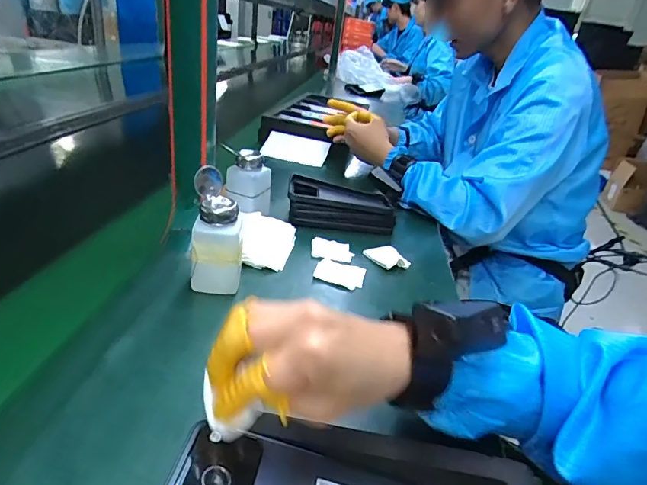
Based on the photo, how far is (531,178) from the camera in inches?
27.23

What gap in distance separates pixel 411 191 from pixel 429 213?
0.052m

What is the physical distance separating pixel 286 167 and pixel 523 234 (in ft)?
1.636

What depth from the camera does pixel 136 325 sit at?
41.7 cm

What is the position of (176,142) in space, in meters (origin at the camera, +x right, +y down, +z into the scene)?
(-0.182, -0.123, 0.542)

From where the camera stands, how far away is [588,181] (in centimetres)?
79.7

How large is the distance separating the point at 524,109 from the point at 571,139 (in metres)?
0.090

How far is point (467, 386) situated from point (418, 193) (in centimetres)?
49.6

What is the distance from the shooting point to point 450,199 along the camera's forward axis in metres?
0.722

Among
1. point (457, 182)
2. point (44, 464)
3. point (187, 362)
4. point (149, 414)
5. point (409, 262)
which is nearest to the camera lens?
point (44, 464)

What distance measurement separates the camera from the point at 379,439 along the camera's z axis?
1.001 feet

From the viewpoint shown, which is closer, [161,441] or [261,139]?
[161,441]

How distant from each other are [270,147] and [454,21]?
0.455 m

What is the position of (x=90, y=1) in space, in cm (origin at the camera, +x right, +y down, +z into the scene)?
(-104.2, -107.6, 197.9)

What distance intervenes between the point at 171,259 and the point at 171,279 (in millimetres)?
39

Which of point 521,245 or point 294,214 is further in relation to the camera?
point 521,245

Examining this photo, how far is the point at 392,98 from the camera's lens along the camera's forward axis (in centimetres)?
201.6

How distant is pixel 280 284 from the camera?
521 millimetres

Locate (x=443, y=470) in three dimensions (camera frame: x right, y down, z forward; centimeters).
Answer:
(8.2, 15.5, 29.0)

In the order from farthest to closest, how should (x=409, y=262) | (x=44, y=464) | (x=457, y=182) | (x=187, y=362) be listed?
(x=457, y=182), (x=409, y=262), (x=187, y=362), (x=44, y=464)

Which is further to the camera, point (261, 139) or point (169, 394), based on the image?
point (261, 139)

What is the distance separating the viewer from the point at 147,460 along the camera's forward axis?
306mm

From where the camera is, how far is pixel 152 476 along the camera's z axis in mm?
295
